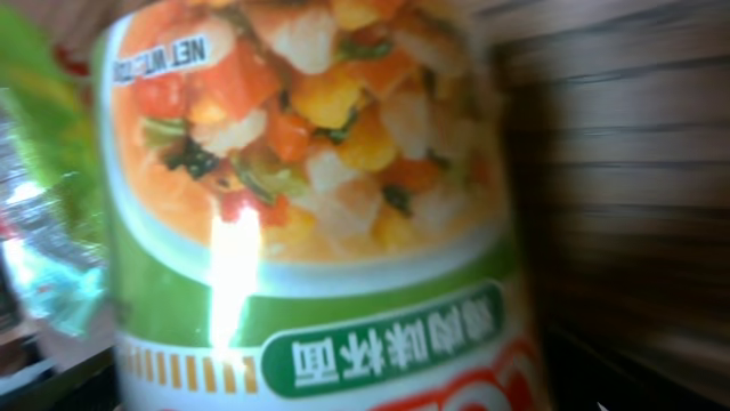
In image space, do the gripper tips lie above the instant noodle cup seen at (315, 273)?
no

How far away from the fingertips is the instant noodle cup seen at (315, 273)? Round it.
2 inches

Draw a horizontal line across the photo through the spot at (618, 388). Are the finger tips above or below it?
above

